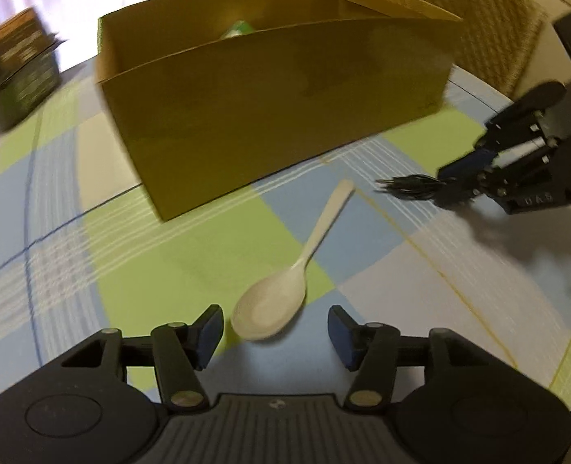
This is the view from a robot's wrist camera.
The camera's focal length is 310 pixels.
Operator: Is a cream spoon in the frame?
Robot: yes
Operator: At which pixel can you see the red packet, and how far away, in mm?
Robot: no red packet in view
